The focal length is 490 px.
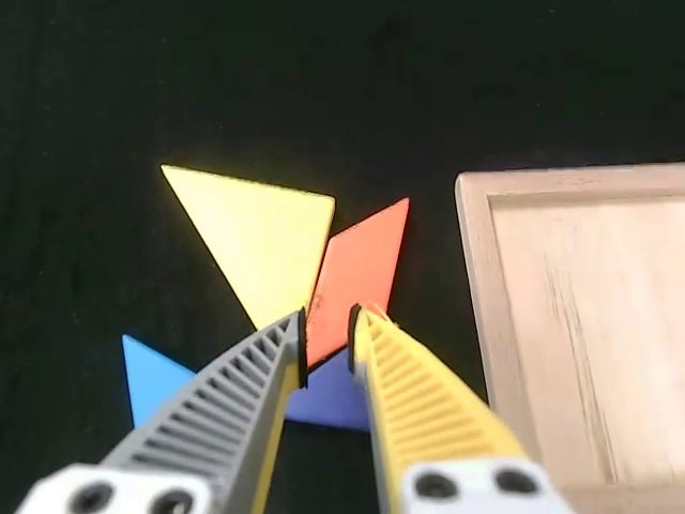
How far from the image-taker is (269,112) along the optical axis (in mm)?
206

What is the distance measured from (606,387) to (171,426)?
0.141 m

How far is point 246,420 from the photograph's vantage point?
93 mm

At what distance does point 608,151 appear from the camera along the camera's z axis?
0.648ft

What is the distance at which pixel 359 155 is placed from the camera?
0.649 feet

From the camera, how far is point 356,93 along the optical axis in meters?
0.210

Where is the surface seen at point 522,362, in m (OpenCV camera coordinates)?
(0.064, 0.037, 0.164)

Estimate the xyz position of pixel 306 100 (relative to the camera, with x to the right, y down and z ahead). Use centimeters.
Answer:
(-1.0, -6.5, 20.9)

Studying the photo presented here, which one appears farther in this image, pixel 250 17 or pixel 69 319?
pixel 250 17

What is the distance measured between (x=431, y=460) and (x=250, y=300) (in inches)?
4.03

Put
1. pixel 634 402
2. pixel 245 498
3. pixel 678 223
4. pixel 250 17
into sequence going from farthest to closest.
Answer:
pixel 250 17
pixel 678 223
pixel 634 402
pixel 245 498

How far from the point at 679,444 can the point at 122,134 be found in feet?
0.757

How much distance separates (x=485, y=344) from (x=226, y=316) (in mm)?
90

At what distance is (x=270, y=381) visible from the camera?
0.103 metres

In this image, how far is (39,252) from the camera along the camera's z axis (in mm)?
182

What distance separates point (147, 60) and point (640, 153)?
0.697 feet

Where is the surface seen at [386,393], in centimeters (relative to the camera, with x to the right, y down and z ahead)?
(1.2, 3.0, 10.2)

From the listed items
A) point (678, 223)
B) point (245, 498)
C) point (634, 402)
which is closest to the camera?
point (245, 498)

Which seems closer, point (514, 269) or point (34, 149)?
point (514, 269)

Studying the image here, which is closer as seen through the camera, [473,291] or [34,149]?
[473,291]

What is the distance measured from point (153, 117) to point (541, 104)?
0.164 metres

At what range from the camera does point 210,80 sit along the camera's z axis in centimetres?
21.3

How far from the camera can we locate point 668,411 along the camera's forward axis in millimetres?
158
